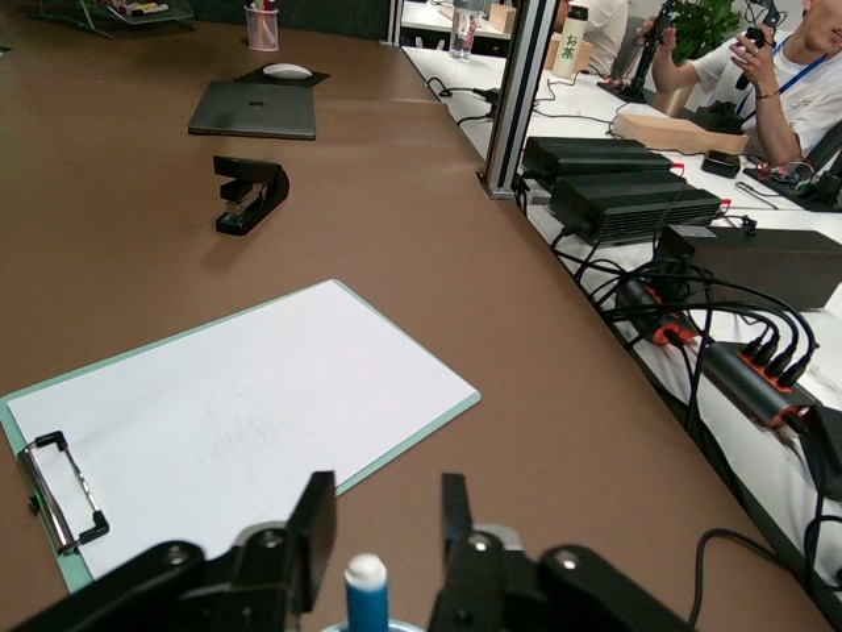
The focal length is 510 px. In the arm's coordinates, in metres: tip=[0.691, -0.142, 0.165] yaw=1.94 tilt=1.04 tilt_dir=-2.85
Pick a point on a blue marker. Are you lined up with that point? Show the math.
Blue marker: pixel (367, 593)
Spot straight below the gripper: (383, 558)
Error right in the picture ≈ -0.004 m
Error up in the picture ≈ -0.011 m
Picture right, in the arm's axes = (cos(yaw), sin(yaw)) = (cos(1.94), sin(1.94)) = (-0.361, 0.933)
Picture up, in the arm's axes = (-sin(yaw), cos(yaw)) = (-0.933, -0.361)
Move = error right × picture right + error up × picture up = -0.004 × (-0.361, 0.933) + (-0.011) × (-0.933, -0.361) = (0.012, 0.000) m
Goal = tip + move = (0.691, -0.142) + (0.012, 0.000) = (0.703, -0.142) m
Distance to move = √(0.012² + 0.000²) = 0.012 m
Lined up (within 0.02 m)? 0.012 < 0.02, so yes
